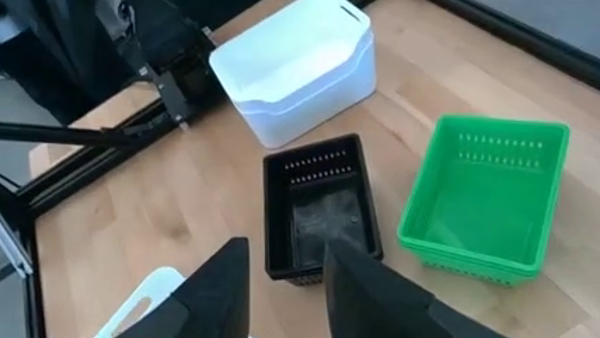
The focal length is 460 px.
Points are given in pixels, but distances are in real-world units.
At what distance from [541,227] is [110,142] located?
1.942 ft

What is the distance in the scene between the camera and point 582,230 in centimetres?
45.2

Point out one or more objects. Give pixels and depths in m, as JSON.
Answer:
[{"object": "black basket", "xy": [321, 208], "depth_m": 0.539}]

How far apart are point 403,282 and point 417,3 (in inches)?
28.79

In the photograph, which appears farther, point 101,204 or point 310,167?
point 101,204

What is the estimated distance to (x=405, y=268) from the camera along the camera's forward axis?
0.475m

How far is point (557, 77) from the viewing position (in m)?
0.568

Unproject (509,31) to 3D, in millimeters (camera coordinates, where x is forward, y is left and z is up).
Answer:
(615, -261, 173)

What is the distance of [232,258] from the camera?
0.301 ft

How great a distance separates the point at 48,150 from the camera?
0.814 meters

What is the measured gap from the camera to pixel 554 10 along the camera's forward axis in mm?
1835

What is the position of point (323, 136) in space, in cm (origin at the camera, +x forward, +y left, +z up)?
(62.4, -2.9, 4.3)

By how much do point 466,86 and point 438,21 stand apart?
144 mm

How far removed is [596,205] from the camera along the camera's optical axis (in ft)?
1.518

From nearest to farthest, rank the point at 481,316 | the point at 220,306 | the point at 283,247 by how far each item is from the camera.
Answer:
the point at 220,306
the point at 481,316
the point at 283,247

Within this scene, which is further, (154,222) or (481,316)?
(154,222)

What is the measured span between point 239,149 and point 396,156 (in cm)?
22.5

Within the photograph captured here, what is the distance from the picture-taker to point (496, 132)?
1.578 feet
